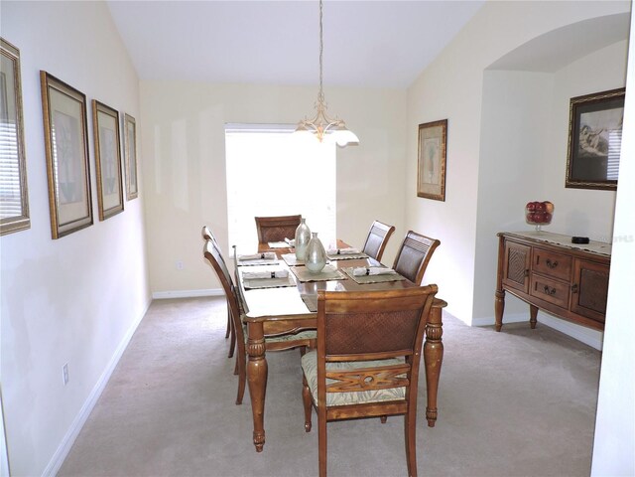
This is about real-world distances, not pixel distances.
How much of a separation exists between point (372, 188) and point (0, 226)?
14.1 ft

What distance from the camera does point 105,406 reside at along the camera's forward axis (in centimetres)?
291

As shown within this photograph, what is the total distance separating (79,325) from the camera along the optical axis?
2.76 m

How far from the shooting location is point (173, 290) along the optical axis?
5352mm

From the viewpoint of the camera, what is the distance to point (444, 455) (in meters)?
2.42

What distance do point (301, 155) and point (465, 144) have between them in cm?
198

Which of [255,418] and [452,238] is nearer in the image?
[255,418]

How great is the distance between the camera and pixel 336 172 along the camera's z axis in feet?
18.1

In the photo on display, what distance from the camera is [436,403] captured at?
8.79ft

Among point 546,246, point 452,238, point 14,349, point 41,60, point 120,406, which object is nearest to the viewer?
point 14,349

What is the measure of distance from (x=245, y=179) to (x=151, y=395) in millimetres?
2936

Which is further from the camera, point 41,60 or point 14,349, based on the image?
point 41,60

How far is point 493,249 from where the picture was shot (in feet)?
14.1

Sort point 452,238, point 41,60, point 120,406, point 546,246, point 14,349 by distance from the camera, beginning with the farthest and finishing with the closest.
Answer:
point 452,238 > point 546,246 > point 120,406 > point 41,60 > point 14,349

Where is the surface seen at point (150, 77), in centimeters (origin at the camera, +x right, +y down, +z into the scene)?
(-173, -167, 489)

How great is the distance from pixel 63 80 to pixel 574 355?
397cm

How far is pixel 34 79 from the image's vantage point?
2.19 m

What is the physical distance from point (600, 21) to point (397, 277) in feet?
6.87

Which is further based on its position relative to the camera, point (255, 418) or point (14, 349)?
point (255, 418)

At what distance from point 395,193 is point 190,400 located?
11.7ft

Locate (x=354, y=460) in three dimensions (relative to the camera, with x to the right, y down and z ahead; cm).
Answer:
(19, 112, 239)

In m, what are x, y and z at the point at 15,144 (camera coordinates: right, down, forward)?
(-1.26, -0.39, 1.97)

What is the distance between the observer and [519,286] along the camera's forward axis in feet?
12.9
